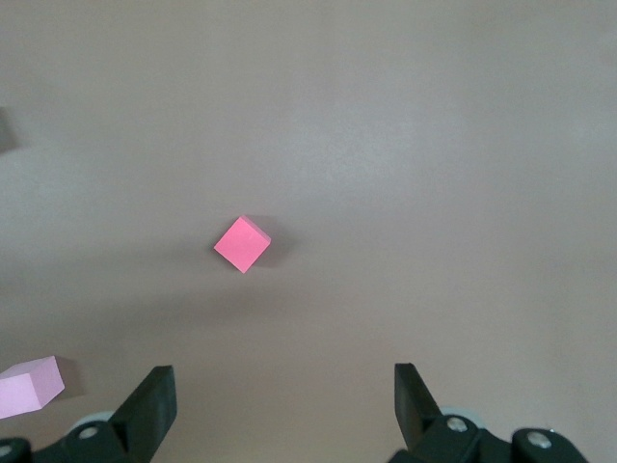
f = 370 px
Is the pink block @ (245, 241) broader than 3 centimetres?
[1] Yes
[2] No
1
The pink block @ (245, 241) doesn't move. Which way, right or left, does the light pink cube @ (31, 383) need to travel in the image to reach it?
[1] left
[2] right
2
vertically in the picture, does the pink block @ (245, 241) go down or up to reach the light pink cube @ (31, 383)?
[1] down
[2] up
1
